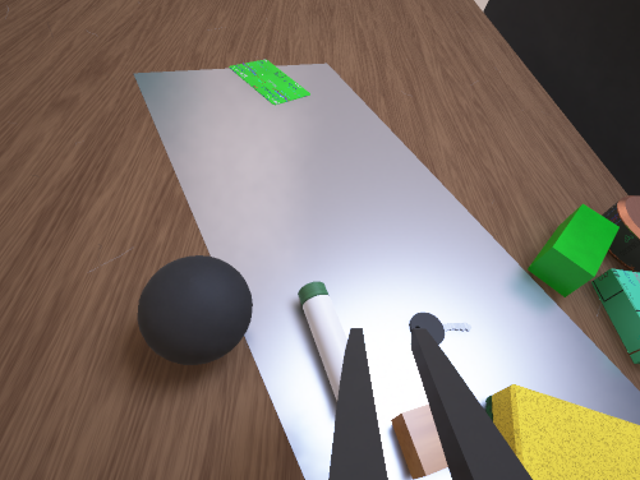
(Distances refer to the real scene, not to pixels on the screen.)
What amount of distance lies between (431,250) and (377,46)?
392mm

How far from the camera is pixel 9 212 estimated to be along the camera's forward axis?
0.24 meters

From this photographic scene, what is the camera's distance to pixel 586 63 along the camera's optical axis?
2.156 feet

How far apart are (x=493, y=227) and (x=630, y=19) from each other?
57.8cm

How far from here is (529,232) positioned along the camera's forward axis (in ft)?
1.07

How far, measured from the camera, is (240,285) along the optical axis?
0.603ft

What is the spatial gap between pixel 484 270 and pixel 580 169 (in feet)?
0.83

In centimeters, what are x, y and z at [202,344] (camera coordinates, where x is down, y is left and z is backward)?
(5.0, 5.5, -16.7)

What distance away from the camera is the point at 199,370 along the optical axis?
199mm

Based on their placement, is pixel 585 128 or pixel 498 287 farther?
pixel 585 128

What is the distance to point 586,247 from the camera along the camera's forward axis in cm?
27.7

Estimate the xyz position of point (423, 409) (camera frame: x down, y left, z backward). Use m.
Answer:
(0.093, -0.057, -0.188)

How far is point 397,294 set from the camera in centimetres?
25.4

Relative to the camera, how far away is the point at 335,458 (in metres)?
0.09

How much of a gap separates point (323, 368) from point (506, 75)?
57.5cm
